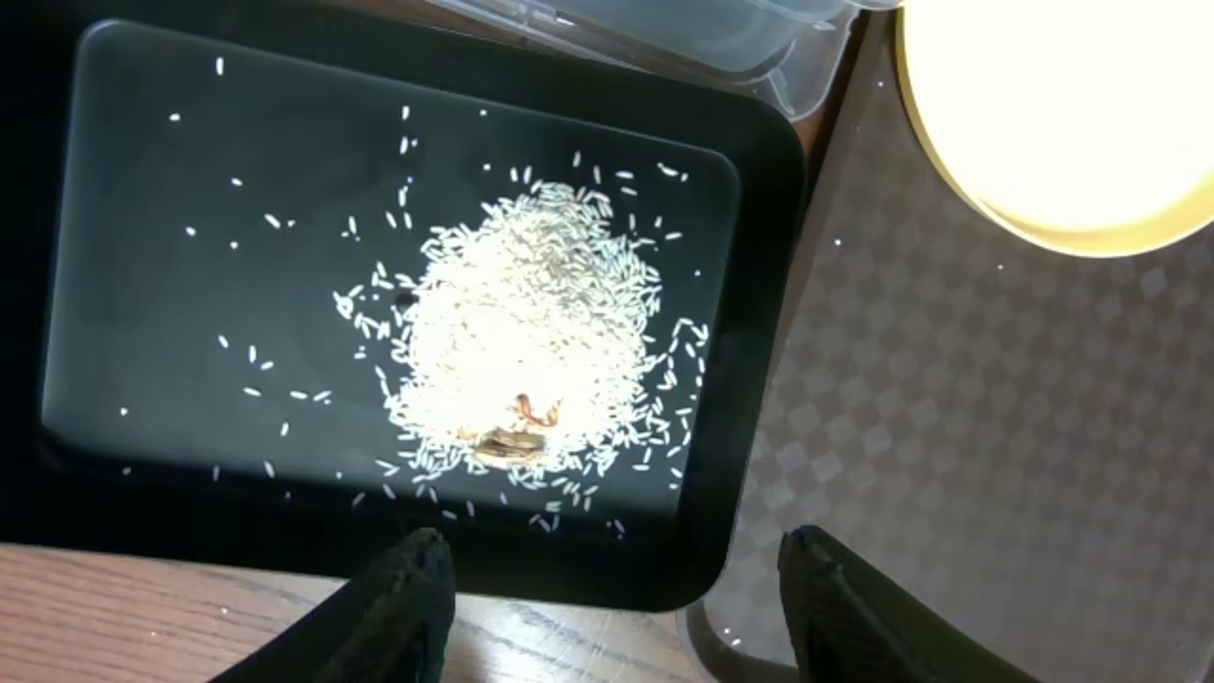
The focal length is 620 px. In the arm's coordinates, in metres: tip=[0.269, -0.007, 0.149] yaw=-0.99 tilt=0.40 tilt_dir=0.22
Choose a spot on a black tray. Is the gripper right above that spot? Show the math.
Black tray: pixel (289, 126)
Where the gripper would land: (553, 393)
Error right in the picture: about -0.097 m
Error up in the picture: about 0.100 m
Picture right, in the arm's axes = (cos(yaw), sin(yaw)) = (cos(-0.99), sin(-0.99)) = (0.549, -0.836)
Picture up, in the arm's axes = (-sin(yaw), cos(yaw)) = (0.836, 0.549)
Move = error right * picture right + error up * picture up = -0.097 * (0.549, -0.836) + 0.100 * (0.836, 0.549) = (0.030, 0.136) m
Target = tip + move = (0.269, -0.007) + (0.030, 0.136) = (0.299, 0.129) m
Distance to move = sqrt(0.030^2 + 0.136^2) = 0.139 m
Lined up (within 0.02 m)? 0.139 >= 0.02, so no
